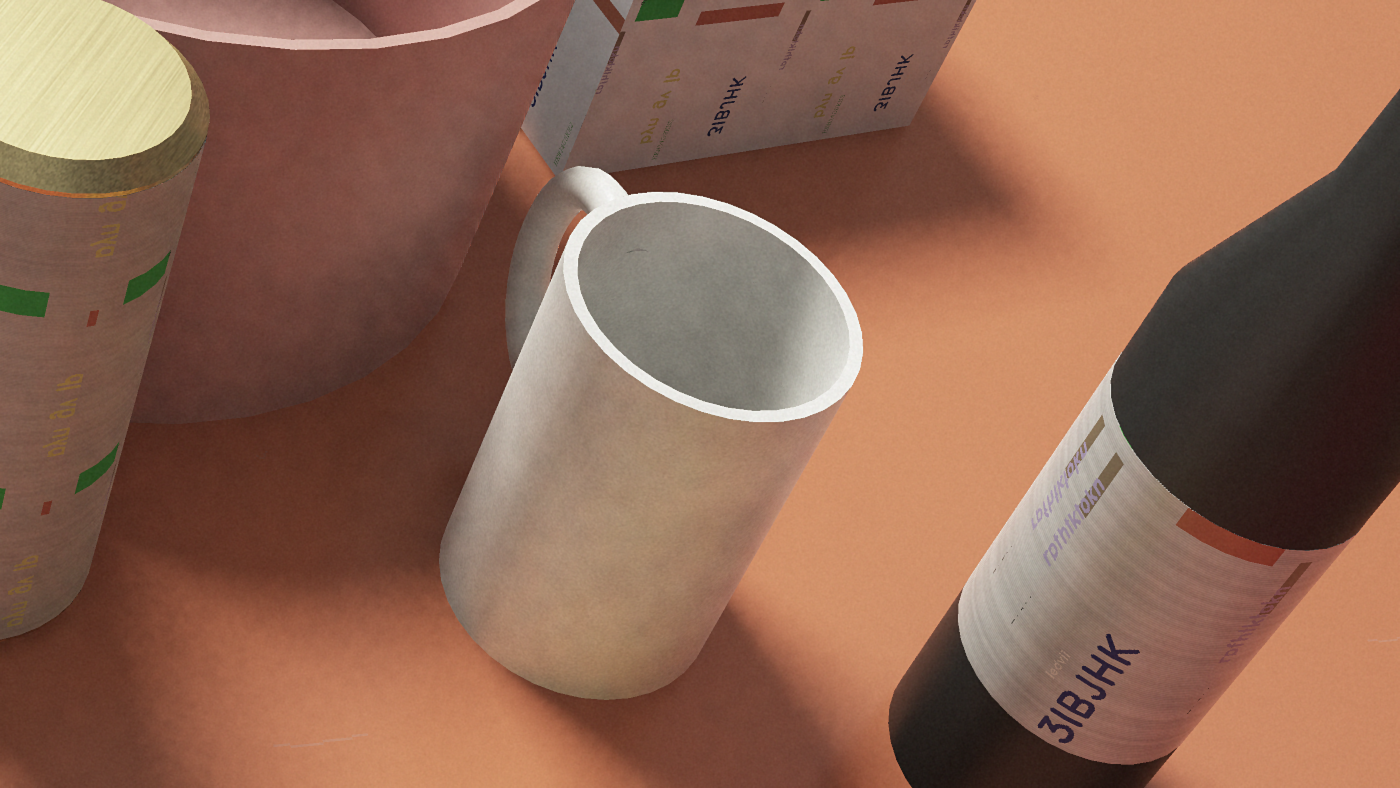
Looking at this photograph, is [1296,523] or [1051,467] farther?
[1051,467]

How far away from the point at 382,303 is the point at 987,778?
17.7 cm

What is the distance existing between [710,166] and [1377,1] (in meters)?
0.344

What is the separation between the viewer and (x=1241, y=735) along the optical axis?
1.936 ft

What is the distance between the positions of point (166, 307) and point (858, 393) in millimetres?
200

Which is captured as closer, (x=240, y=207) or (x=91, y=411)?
(x=91, y=411)

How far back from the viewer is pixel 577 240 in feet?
1.584

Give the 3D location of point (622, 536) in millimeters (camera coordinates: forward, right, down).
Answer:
(487, -16, 30)

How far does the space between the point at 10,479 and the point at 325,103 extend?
0.099 m

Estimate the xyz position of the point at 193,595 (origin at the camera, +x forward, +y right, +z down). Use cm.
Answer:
(50.6, -11.0, 4.4)

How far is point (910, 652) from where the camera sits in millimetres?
570

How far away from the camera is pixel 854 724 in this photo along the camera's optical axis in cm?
54.7

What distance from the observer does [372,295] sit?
540 millimetres

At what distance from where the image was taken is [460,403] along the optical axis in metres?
0.574

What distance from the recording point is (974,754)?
52.2 cm

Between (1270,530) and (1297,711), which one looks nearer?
(1270,530)

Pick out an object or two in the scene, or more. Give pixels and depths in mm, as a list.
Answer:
- mug (624,462): 474 mm

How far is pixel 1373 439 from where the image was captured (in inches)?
17.49
